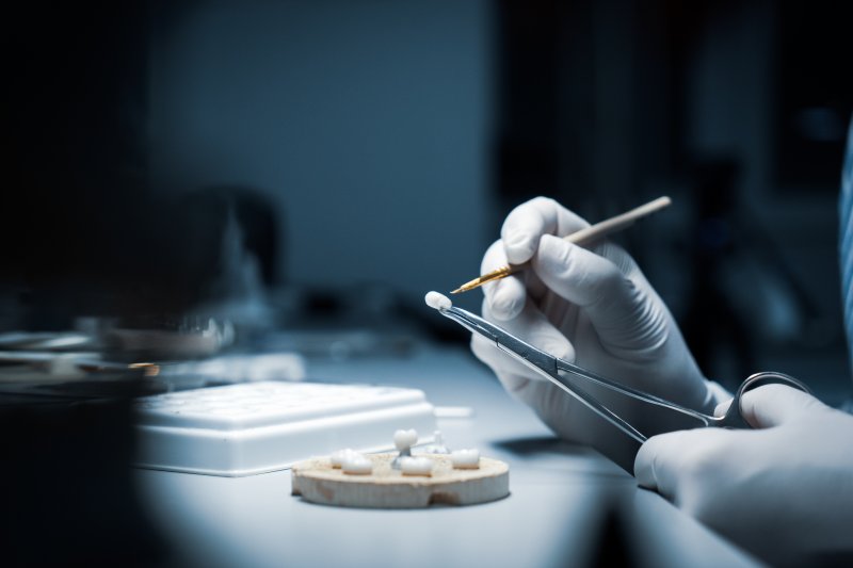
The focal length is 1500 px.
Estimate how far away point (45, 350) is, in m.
0.584
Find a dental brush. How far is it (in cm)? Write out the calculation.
Position in the image: (575, 239)
Edges: (428, 303), (671, 200)
Apparent span = √((671 − 428)² + (303 − 200)²) = 264 px
Real span ≈ 12.0 cm
Distance from the camera = focal length × real span ÷ apparent span = 1500 × 12.0 ÷ 264 = 68.2 cm
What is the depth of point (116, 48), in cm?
49.5
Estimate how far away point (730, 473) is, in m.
0.542
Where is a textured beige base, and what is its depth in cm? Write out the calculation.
Position in the image: (400, 484)
Edges: (293, 484), (509, 484)
Apparent span = 509 − 293 = 216 px
Real span ≈ 7.7 cm
Distance from the camera = focal length × real span ÷ apparent span = 1500 × 7.7 ÷ 216 = 53.5 cm
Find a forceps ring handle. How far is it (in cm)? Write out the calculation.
Position in the image: (751, 385)
Edges: (719, 422), (790, 375)
Apparent span = √((790 − 719)² + (422 − 375)²) = 85 px
Real span ≈ 3.5 cm
Distance from the camera = focal length × real span ÷ apparent span = 1500 × 3.5 ÷ 85 = 61.8 cm
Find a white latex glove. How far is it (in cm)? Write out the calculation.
Position in the image: (584, 325)
Edges: (503, 223), (672, 427)
Apparent span = √((672 − 503)² + (427 − 223)²) = 265 px
Real span ≈ 12.3 cm
Distance from the camera = focal length × real span ÷ apparent span = 1500 × 12.3 ÷ 265 = 69.6 cm
